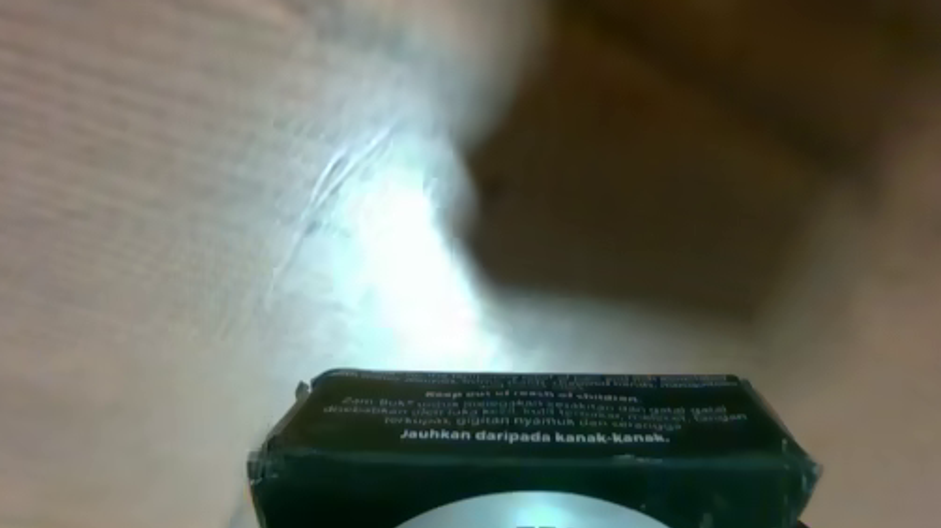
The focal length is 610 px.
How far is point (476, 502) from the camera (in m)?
0.064
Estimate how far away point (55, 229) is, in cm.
13.2
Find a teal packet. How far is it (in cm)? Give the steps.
Location: (522, 521)
Endpoints: (259, 520), (796, 520)
Size in pixels = 796 - 259 = 537 px
True size ≈ 5.9 cm
Distance from the camera = focal length * true size / size in pixels = 610 * 5.9 / 537 = 6.7 cm
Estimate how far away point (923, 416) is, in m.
0.133
